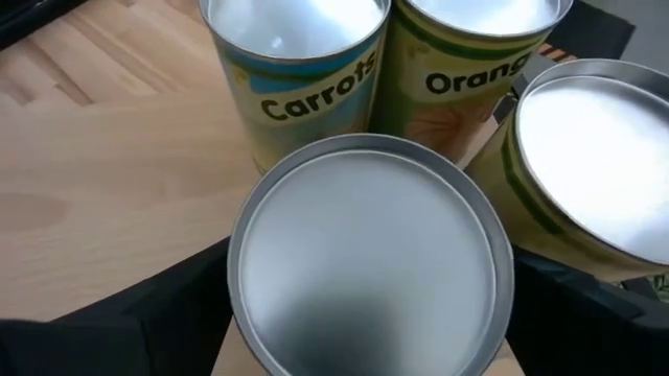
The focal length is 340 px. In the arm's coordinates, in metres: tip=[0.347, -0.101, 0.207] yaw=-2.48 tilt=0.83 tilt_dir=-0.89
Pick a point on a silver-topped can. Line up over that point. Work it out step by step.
Silver-topped can: pixel (371, 256)
Going straight down, the gripper lands at: (364, 247)
Offset right in the image ~ 0.000 m
Offset up in the image ~ -0.009 m
Image right, in the arm's axes = (cos(yaw), sin(yaw)) = (cos(-2.48), sin(-2.48)) = (-0.789, -0.614)
Image up, in the arm's axes = (-sin(yaw), cos(yaw)) = (0.614, -0.789)
Move = offset right * image right + offset up * image up = 0.000 * (-0.789, -0.614) + (-0.009) * (0.614, -0.789) = (-0.006, 0.007) m
Target = tip + move = (0.347, -0.101) + (-0.006, 0.007) = (0.341, -0.094) m
Distance to move = sqrt((-0.006)**2 + 0.007**2) = 0.009 m
Lined up already (within 0.02 m)? 0.009 < 0.02, so yes
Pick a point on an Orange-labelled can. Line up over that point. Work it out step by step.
Orange-labelled can: pixel (476, 63)
Going straight down, the gripper lands at: (364, 247)
Offset right in the image ~ 0.044 m
Offset up in the image ~ 0.067 m
Image right, in the arm's axes = (cos(yaw), sin(yaw)) = (cos(-2.48), sin(-2.48)) = (-0.789, -0.614)
Image up, in the arm's axes = (-sin(yaw), cos(yaw)) = (0.614, -0.789)
Move = offset right * image right + offset up * image up = 0.044 * (-0.789, -0.614) + 0.067 * (0.614, -0.789) = (0.006, -0.080) m
Target = tip + move = (0.347, -0.101) + (0.006, -0.080) = (0.353, -0.181) m
Distance to move = sqrt(0.006**2 + (-0.080)**2) = 0.080 m
Lined up already (within 0.02 m)? 0.080 >= 0.02, so no
